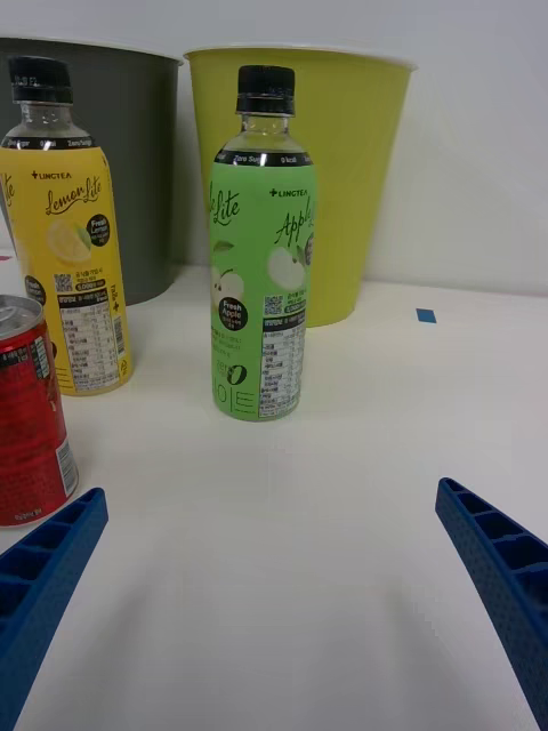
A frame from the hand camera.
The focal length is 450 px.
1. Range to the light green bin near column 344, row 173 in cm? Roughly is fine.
approx. 37 centimeters
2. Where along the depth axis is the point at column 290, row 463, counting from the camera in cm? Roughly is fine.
approx. 28 centimeters
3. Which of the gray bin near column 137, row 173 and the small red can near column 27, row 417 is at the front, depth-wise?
the small red can
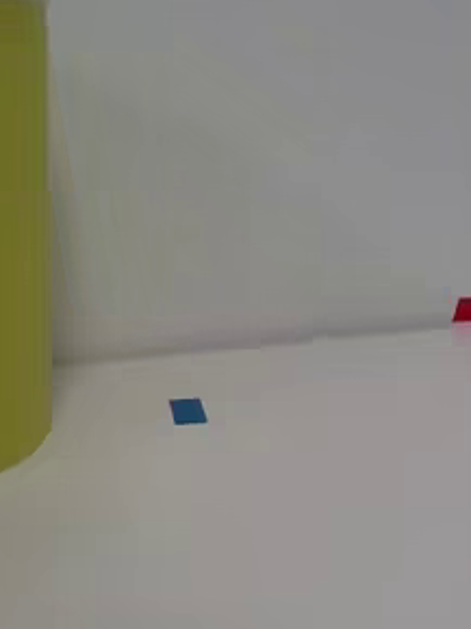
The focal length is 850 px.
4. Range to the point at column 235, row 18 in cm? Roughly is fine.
approx. 55 centimeters
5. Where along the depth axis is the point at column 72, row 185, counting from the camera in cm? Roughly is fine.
approx. 55 centimeters
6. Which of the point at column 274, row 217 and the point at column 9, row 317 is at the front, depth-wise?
the point at column 9, row 317
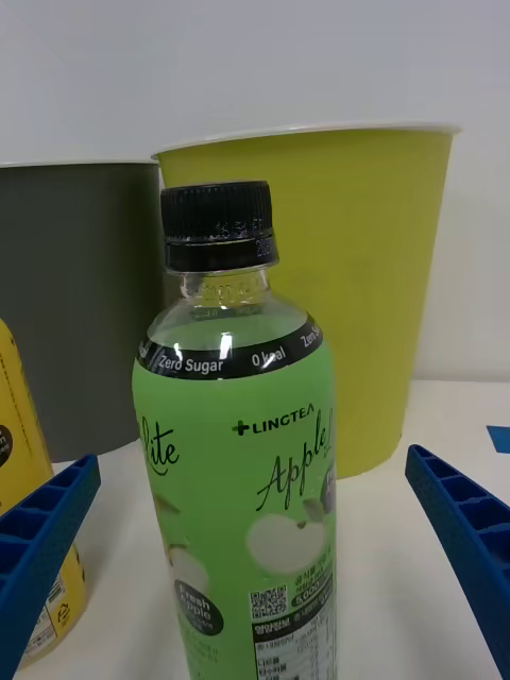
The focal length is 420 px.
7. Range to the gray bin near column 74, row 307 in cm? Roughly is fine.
approx. 30 centimeters
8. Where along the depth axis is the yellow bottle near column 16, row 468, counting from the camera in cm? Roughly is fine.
approx. 17 centimeters
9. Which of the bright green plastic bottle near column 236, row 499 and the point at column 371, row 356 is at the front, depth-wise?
the bright green plastic bottle near column 236, row 499
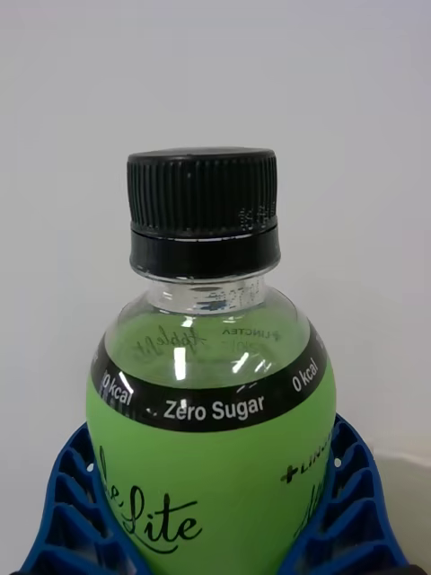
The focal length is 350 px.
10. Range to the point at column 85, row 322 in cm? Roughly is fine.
approx. 31 centimeters
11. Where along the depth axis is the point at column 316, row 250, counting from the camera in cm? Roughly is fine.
approx. 28 centimeters
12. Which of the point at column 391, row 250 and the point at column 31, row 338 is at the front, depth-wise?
the point at column 391, row 250
